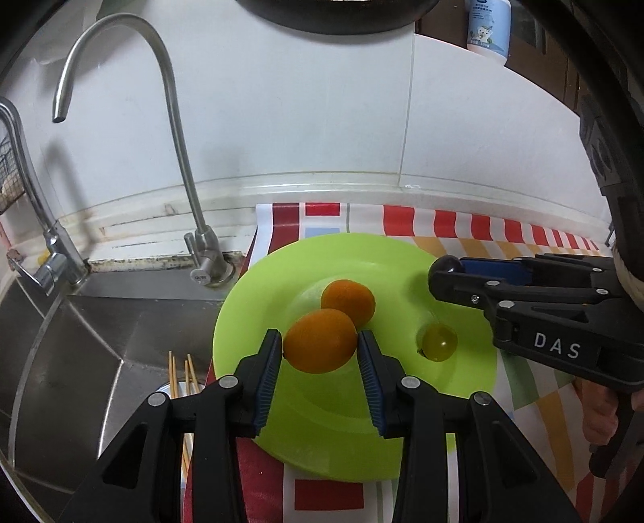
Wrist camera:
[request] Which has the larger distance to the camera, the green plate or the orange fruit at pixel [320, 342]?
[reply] the green plate
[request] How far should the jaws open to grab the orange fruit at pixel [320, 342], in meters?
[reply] 0.036 m
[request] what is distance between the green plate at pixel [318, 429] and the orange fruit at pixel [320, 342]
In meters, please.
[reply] 0.067 m
